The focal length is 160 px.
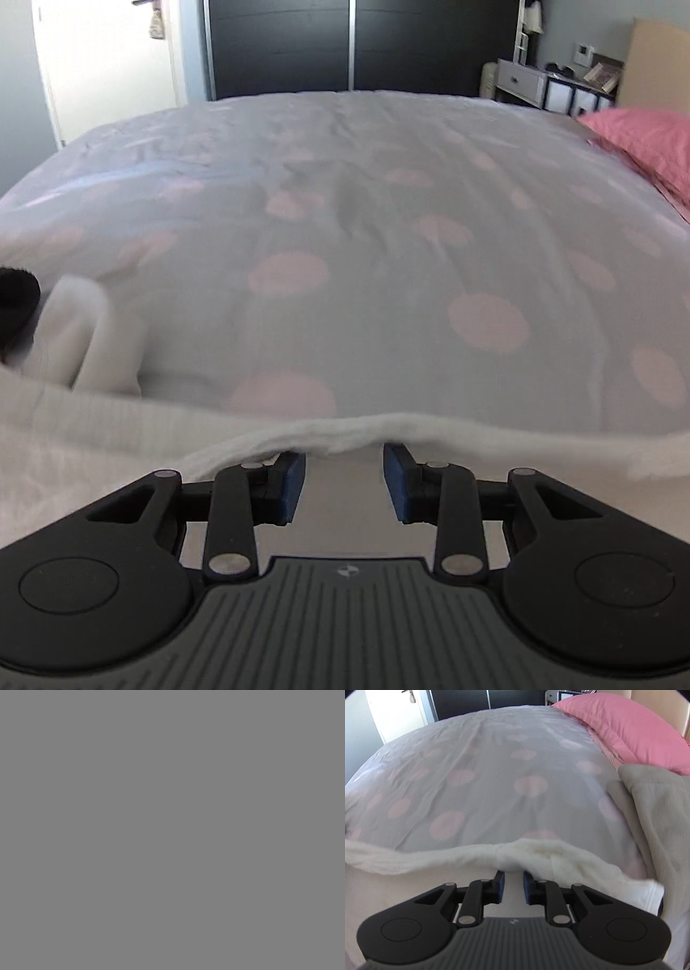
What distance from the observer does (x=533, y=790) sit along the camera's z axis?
0.321m

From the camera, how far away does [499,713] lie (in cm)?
78.9

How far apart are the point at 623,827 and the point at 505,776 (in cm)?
27.2

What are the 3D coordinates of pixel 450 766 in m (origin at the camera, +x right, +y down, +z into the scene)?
(-0.184, -0.200, 0.416)

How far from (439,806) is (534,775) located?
0.722ft

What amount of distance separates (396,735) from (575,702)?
238.8 cm

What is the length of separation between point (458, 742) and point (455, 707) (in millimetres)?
1675

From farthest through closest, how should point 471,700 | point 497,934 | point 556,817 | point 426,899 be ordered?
point 471,700 → point 556,817 → point 426,899 → point 497,934

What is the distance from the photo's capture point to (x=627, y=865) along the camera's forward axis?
21.0 cm

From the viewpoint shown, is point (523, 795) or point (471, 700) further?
point (471, 700)

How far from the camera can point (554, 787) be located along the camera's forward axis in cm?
32.3

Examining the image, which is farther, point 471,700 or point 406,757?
point 471,700

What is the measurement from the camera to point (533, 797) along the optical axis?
308 millimetres

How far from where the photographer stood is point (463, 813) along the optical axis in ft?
0.977

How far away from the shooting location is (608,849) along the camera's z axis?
232mm

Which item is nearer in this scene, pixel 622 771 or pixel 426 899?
pixel 426 899

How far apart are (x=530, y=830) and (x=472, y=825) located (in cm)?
10.1

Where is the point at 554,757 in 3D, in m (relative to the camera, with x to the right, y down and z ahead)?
(0.109, -0.211, 0.398)

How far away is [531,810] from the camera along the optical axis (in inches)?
11.35

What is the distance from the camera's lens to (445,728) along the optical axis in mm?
727

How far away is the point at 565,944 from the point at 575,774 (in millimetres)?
380

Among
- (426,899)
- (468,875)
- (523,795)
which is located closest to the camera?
(426,899)

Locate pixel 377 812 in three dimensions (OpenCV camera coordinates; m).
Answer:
(-0.392, -0.066, 0.339)
